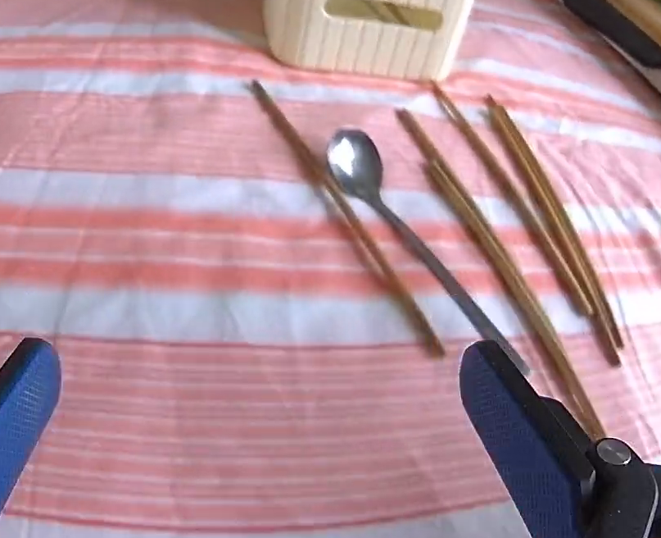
<question>Checking: how far is the point at x=18, y=292 from my camera right now? Round it. Don't use digits.</question>
<answer>twenty-one centimetres</answer>
<question>camera to the point at x=229, y=77 distance pls
Round it. Don't use digits.</question>
<answer>thirty-five centimetres</answer>
<question>Compare the point at x=225, y=359 with the point at x=488, y=85: which one is closer to the camera?</question>
<answer>the point at x=225, y=359</answer>
<question>How far off is the point at x=350, y=524 from whoever took this picture? Round it. Don't use digits.</question>
<answer>eighteen centimetres</answer>
<question>camera distance: the point at x=496, y=289 less than the point at x=156, y=412?</question>
<answer>nope</answer>
